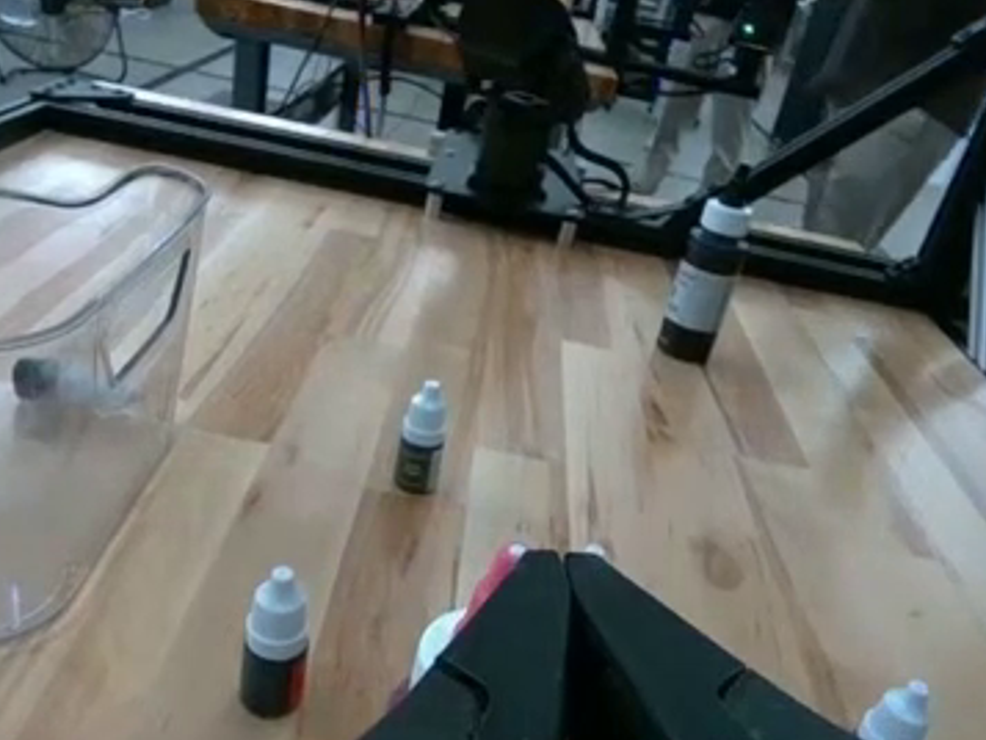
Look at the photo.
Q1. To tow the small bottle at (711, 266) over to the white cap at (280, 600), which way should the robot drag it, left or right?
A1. Left

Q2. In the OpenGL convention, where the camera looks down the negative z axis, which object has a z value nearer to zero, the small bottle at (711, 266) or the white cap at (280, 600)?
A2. The white cap

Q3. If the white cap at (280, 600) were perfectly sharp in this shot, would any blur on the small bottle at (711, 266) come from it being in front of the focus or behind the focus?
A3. Behind the focus

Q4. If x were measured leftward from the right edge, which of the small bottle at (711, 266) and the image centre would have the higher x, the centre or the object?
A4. The centre

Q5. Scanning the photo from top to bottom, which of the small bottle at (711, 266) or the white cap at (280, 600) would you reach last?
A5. The white cap

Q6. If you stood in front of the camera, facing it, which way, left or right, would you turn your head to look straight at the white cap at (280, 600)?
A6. Right

